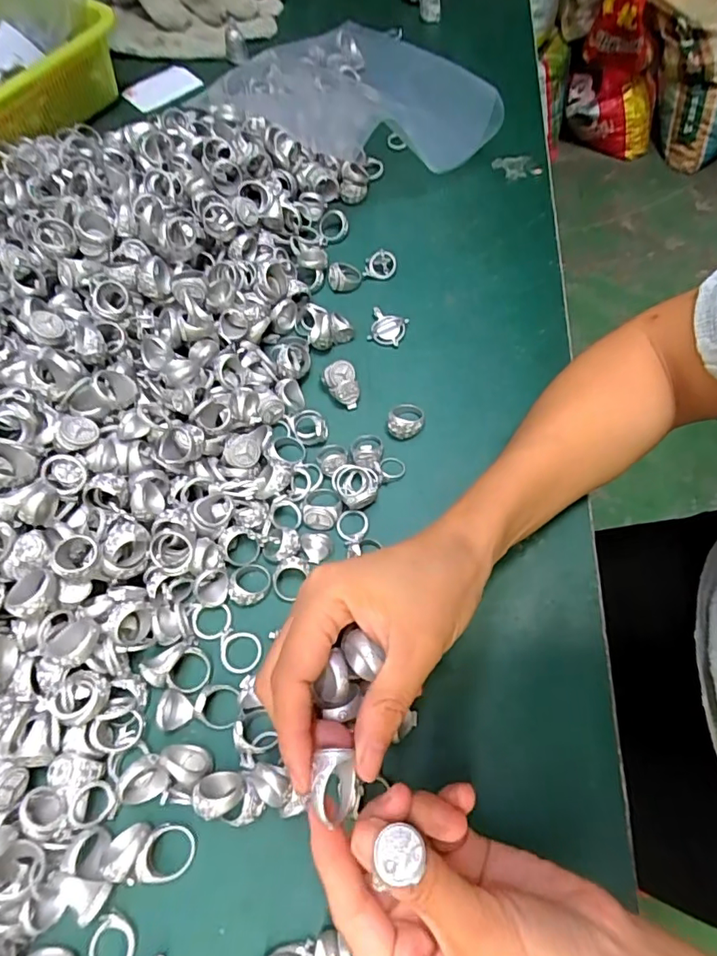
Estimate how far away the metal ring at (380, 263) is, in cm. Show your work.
Endpoints: (365, 265), (397, 265)
True size ≈ 2.6 cm
Size in pixels = 397 − 365 = 32 px
Focal length ≈ 540 px
Distance = focal length × true size ÷ size in pixels = 540 × 2.6 ÷ 32 = 43.9 cm
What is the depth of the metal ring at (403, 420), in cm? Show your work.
Endpoints: (386, 422), (424, 422)
True size ≈ 2.7 cm
Size in pixels = 424 − 386 = 38 px
Distance = focal length × true size ÷ size in pixels = 540 × 2.7 ÷ 38 = 38.4 cm
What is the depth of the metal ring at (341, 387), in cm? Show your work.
Endpoints: (346, 360), (346, 409)
True size ≈ 3.5 cm
Size in pixels = 409 − 360 = 49 px
Distance = focal length × true size ÷ size in pixels = 540 × 3.5 ÷ 49 = 38.6 cm
